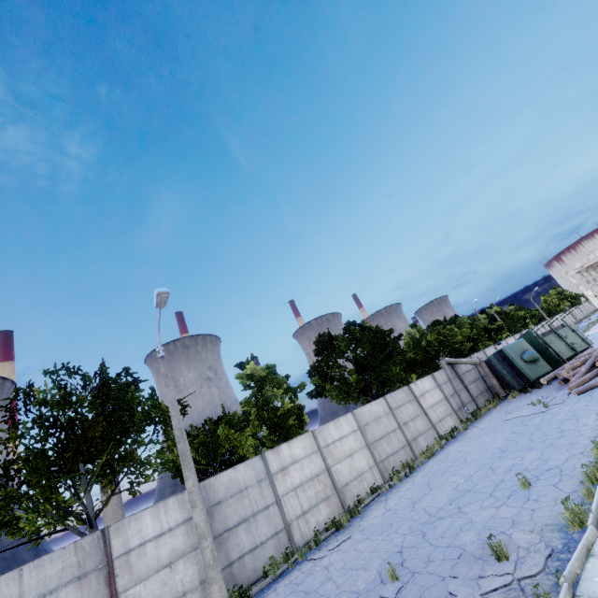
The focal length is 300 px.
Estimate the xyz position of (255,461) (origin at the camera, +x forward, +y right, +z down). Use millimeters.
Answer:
(12781, -1857, 6930)

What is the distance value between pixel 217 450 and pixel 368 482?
8.14m

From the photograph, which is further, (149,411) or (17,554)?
(17,554)

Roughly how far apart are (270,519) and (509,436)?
10973mm

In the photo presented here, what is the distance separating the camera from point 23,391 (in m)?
13.1

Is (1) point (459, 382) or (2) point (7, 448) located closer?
(2) point (7, 448)

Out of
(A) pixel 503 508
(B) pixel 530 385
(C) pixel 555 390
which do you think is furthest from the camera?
(B) pixel 530 385

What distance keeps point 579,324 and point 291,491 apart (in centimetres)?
8335

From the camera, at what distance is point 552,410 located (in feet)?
46.6

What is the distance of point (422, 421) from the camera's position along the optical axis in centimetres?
1892

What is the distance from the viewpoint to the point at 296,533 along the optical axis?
39.5ft

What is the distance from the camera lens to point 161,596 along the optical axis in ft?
30.4

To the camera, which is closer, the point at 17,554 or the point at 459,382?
the point at 459,382

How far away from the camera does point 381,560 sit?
818 cm

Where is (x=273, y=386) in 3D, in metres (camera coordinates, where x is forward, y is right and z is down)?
(17.34, -1.49, 5.07)

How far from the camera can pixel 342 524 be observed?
11844 millimetres

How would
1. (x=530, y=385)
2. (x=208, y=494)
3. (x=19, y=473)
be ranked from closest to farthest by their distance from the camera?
(x=208, y=494) → (x=19, y=473) → (x=530, y=385)

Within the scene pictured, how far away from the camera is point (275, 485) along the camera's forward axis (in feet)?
41.3

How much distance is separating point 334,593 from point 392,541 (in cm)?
230

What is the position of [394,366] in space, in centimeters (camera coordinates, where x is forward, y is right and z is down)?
(2377, 761, 538)

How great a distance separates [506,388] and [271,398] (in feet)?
59.5

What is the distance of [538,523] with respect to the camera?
662 centimetres

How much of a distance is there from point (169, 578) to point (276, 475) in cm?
477
